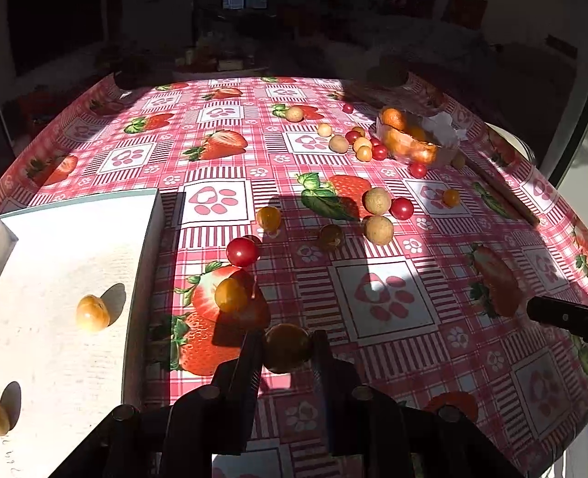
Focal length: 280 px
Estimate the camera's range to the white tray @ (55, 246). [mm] 197 mm.
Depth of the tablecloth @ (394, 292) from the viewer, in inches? About 8.0 in from the camera.
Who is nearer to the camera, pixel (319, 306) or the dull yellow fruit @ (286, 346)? Should be the dull yellow fruit @ (286, 346).
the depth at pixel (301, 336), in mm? Around 112 mm.
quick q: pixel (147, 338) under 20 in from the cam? Yes.
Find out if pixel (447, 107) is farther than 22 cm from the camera Yes.
